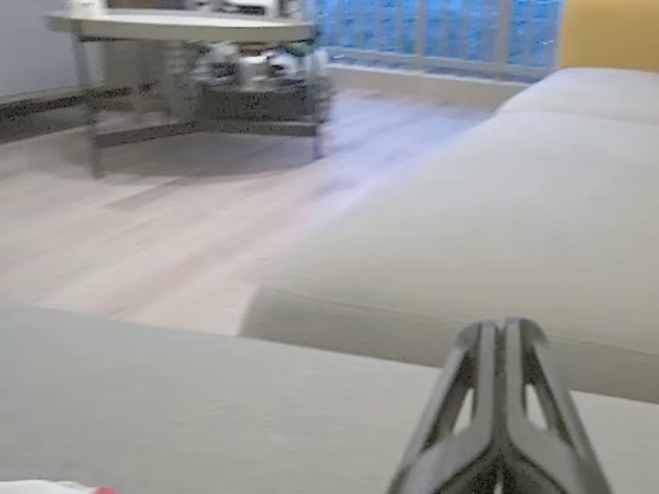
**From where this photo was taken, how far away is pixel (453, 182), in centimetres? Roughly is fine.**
98cm, roughly.

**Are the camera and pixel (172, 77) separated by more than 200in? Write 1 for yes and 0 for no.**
0

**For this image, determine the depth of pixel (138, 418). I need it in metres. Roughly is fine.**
Maybe 0.43m.

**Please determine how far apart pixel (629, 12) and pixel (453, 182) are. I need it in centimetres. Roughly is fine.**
I get 210cm.

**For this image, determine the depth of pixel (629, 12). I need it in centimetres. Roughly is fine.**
That's 262cm.

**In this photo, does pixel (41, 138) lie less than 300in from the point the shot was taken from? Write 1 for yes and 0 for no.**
1

